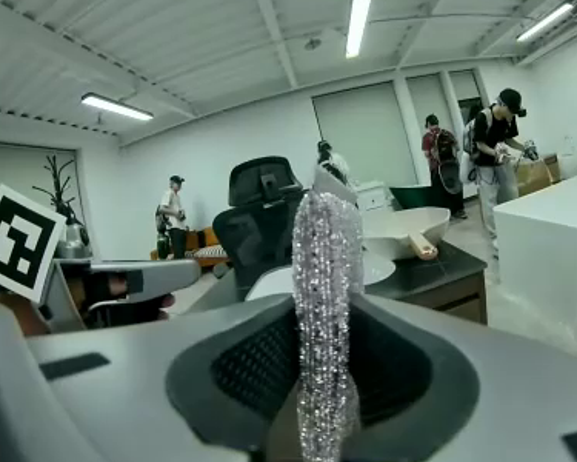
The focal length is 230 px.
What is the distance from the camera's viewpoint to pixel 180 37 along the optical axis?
1.899 m

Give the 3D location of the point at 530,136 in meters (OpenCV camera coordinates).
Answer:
(4.715, -1.646, 2.801)

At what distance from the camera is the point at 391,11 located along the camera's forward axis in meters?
1.821

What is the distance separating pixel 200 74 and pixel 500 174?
3.906 meters

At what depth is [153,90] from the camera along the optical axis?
274.4 centimetres

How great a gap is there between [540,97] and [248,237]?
602.9 cm

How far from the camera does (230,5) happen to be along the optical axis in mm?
1565

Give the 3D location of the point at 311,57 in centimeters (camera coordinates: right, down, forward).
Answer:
(26.0, -254.5, 283.2)

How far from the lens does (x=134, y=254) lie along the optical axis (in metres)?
4.485

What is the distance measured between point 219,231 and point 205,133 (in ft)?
11.970

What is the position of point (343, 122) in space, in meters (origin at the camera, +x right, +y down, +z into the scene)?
(0.935, -1.882, 3.658)

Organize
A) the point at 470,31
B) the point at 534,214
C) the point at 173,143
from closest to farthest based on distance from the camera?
the point at 534,214
the point at 470,31
the point at 173,143

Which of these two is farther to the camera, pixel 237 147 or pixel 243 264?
pixel 237 147

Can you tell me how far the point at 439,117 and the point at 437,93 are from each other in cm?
50.0

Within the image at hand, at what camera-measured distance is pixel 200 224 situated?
166.04 inches

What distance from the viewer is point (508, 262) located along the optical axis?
116.4 cm

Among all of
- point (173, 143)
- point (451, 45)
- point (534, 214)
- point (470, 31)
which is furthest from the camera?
point (173, 143)

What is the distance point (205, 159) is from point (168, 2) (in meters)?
2.765

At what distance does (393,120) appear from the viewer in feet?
11.515

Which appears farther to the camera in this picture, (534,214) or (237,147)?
(237,147)

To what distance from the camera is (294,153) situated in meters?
3.788

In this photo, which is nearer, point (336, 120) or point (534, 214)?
point (534, 214)

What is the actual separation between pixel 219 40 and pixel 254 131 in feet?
5.824
